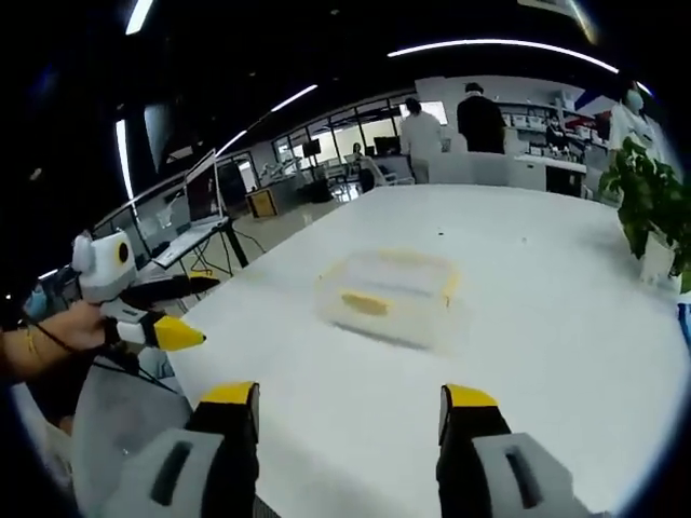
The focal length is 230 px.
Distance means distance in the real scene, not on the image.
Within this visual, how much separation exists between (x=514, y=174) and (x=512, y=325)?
2.935 feet

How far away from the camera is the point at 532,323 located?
0.226 m

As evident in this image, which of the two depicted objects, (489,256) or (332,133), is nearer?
(489,256)

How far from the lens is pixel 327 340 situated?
0.311 meters

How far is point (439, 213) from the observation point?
0.636m

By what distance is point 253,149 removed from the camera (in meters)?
4.924

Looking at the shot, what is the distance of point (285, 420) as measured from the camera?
211mm

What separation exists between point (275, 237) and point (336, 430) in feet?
10.183

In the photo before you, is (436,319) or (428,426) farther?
(436,319)

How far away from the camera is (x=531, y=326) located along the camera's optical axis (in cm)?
22.3

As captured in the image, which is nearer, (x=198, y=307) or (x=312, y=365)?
(x=312, y=365)

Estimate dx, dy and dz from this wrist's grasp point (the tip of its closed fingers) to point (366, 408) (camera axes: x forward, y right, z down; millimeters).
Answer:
(81, 9, 85)

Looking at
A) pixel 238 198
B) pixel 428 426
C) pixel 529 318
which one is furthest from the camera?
pixel 238 198

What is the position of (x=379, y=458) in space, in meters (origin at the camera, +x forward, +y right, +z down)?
(0.157, 0.030, 0.168)

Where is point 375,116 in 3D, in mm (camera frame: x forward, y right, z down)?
(4112, 628, -3565)

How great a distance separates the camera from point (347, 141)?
4697 mm

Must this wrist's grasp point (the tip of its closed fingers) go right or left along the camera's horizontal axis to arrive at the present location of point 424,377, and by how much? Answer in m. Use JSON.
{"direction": "right", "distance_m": 0.075}

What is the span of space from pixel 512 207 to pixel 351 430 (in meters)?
0.759

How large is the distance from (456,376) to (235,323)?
385 millimetres

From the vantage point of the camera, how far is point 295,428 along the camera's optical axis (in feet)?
0.658

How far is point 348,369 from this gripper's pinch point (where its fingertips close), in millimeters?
146

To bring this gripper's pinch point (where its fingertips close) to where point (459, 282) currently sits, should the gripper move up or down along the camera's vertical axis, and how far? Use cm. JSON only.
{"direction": "up", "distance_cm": 4.4}

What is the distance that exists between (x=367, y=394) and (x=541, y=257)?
42.0cm

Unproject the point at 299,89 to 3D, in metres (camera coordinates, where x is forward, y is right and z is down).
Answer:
(3.009, -0.862, -3.397)

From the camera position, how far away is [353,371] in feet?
0.838

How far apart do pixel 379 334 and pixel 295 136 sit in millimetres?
5989

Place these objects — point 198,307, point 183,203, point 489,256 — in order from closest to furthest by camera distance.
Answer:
point 489,256 < point 198,307 < point 183,203
